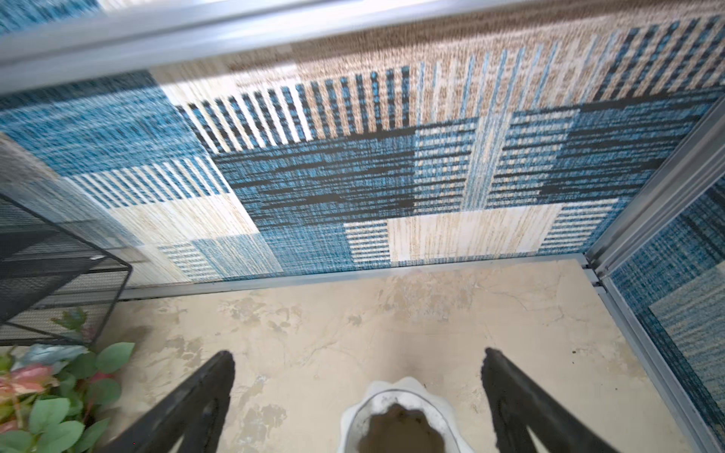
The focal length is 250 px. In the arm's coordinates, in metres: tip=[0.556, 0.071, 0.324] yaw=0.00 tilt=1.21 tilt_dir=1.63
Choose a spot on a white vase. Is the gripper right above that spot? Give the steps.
White vase: pixel (396, 396)
Going straight down, the gripper lands at: (378, 406)
Gap right in the image ≈ 0.010 m
Gap up in the image ≈ 0.005 m
Image right, in the arm's axes = (cos(yaw), sin(yaw)) = (cos(0.00), sin(0.00)) = (1.000, 0.000)
Image up, in the arm's axes = (-sin(yaw), cos(yaw)) = (0.000, 1.000)
Move = gap right · image right + gap up · image up = 0.010 · (1.000, 0.000) + 0.005 · (0.000, 1.000) = (0.010, 0.005) m
Goal = tip + move = (0.556, 0.071) + (0.010, 0.005) = (0.566, 0.076) m
Distance to move = √(0.010² + 0.005²) = 0.011 m
Lined up (within 0.02 m)? 0.011 < 0.02, so yes
